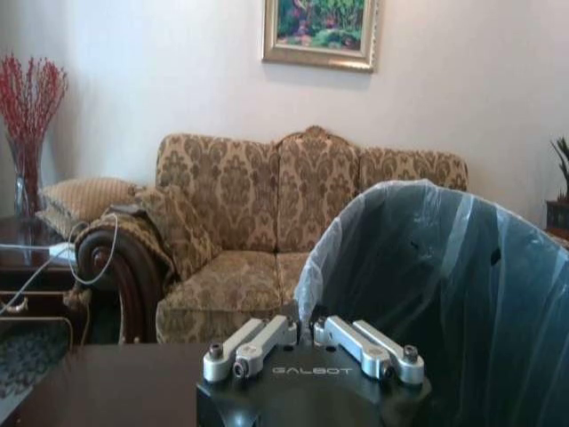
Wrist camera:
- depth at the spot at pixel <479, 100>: 2.22 m
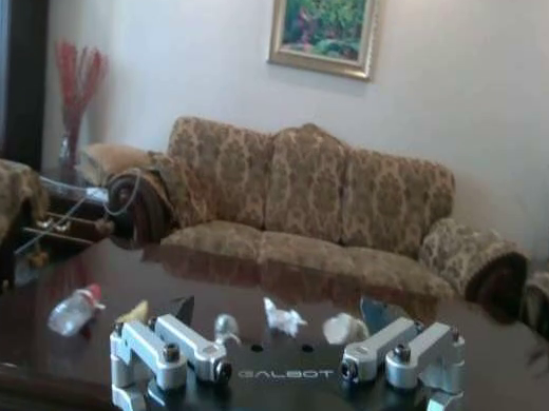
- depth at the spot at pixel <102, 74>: 2.69 m
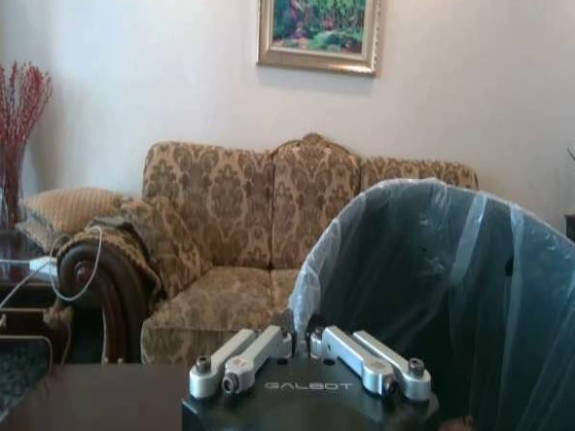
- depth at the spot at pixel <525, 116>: 2.30 m
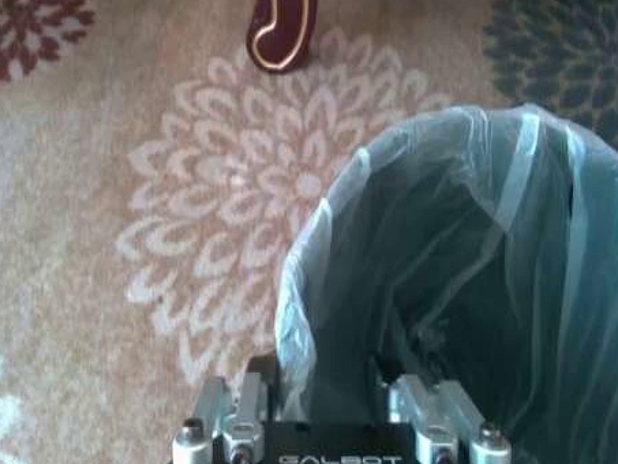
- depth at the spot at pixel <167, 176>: 0.59 m
